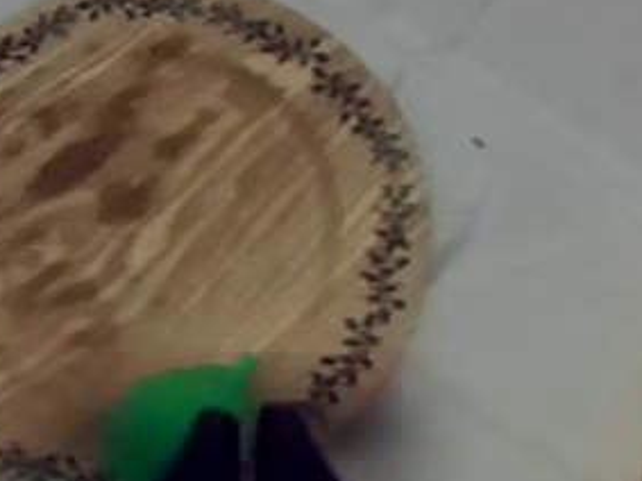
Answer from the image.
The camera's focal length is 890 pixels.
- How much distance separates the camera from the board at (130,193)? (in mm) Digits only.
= 459
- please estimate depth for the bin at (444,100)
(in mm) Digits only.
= No bin in this image
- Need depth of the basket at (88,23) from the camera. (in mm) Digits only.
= Basket not found
